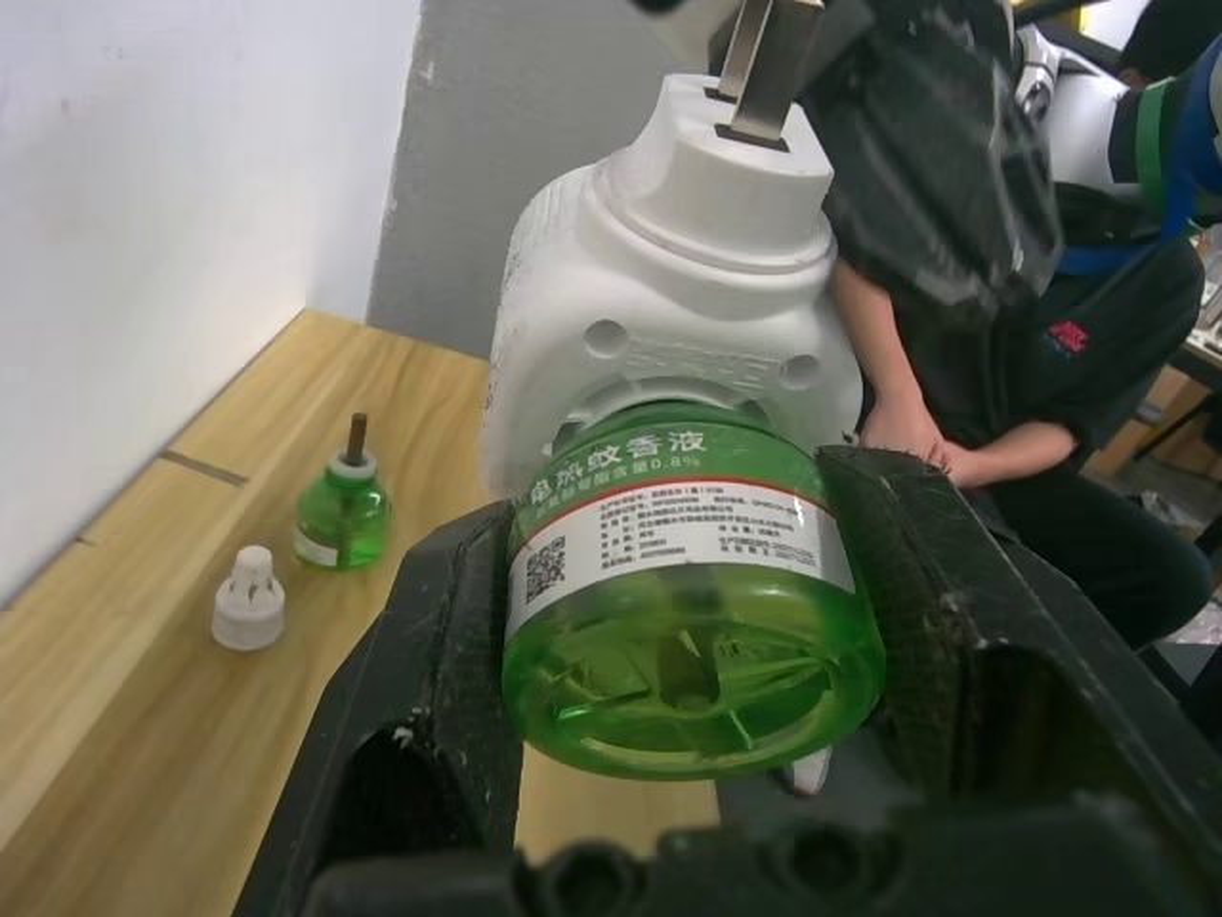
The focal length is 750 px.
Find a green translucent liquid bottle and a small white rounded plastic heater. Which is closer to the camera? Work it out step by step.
Green translucent liquid bottle: pixel (686, 595), depth: about 7.1 cm
Small white rounded plastic heater: pixel (669, 304), depth: about 9.3 cm
Compare the depths: 7.1 < 9.3
Closer: green translucent liquid bottle
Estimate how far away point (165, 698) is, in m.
0.26
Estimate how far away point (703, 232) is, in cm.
9.0
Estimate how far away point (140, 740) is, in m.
0.24
